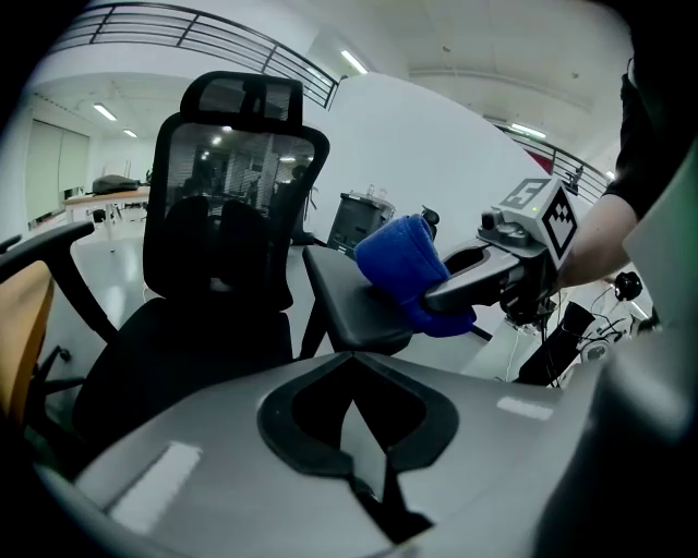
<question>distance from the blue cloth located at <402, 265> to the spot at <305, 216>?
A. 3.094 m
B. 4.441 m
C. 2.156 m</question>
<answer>A</answer>
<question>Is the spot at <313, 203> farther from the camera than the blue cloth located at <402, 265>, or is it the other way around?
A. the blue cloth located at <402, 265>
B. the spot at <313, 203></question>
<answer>B</answer>
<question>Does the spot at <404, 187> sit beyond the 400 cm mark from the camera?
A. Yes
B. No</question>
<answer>B</answer>
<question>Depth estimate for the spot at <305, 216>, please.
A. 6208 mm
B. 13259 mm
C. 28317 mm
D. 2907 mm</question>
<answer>D</answer>
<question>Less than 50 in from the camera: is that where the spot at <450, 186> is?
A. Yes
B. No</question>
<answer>B</answer>
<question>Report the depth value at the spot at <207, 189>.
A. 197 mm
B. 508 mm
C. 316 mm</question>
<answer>C</answer>
